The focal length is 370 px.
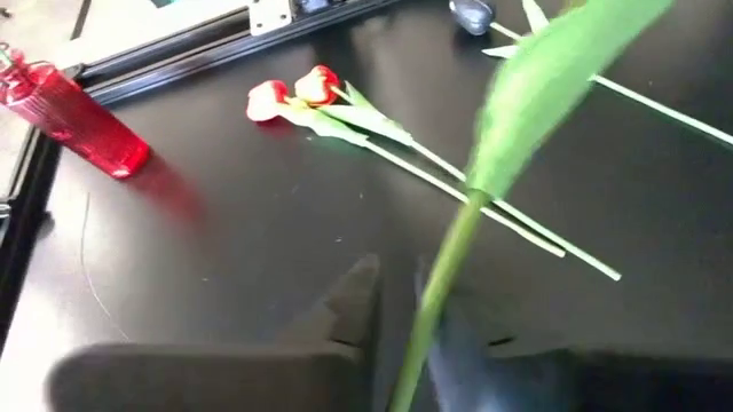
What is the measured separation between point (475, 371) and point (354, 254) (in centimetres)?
22.8

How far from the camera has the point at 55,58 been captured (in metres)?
0.54

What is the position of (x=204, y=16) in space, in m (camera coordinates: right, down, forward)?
(-0.220, -0.258, 0.492)

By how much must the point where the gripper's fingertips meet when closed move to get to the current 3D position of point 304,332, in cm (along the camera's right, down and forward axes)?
(-2.1, 0.1, -4.8)

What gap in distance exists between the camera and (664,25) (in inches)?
12.79

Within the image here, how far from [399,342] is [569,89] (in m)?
0.21

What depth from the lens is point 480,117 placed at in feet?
1.06

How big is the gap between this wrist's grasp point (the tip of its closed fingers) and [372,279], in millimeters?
27

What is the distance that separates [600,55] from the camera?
0.275 ft

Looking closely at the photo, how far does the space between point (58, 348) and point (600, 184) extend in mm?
456

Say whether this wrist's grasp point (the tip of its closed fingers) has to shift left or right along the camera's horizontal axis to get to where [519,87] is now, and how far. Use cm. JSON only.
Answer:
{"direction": "right", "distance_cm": 2.5}

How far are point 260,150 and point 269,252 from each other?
4.44 inches

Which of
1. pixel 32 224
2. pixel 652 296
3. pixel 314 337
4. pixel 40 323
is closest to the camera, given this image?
pixel 314 337

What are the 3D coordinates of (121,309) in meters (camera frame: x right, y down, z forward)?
(-0.212, 0.086, 0.316)

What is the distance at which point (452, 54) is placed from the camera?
367 millimetres

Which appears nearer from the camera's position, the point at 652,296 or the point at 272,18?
the point at 652,296

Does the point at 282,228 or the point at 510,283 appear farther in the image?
the point at 282,228

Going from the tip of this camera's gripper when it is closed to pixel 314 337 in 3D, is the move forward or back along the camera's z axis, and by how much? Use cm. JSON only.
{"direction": "back", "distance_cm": 5.0}

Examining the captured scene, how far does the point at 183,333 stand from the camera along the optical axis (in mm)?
292

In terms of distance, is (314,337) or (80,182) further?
(80,182)

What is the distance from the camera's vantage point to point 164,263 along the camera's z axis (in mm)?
328

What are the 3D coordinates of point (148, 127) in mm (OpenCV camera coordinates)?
(-255, -95, 425)

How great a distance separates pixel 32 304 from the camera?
34.0cm

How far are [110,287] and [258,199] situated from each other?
153 mm

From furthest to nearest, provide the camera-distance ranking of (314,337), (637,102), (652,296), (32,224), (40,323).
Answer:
(32,224)
(40,323)
(637,102)
(652,296)
(314,337)

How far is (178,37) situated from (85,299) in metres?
0.33

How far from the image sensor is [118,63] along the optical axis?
0.47 metres
